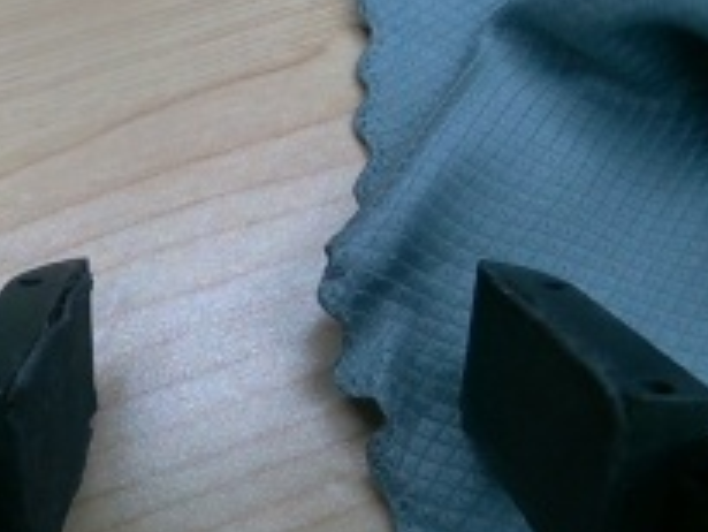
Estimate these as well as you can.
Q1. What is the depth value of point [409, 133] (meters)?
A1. That's 0.128 m.

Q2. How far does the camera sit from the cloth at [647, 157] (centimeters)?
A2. Somewhere near 12.9 cm.

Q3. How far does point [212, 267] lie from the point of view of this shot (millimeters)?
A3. The camera is 117 mm from point [212, 267].

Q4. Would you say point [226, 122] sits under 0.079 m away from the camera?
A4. No

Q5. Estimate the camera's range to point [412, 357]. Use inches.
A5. About 3.9 in from the camera.

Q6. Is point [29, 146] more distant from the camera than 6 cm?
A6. Yes

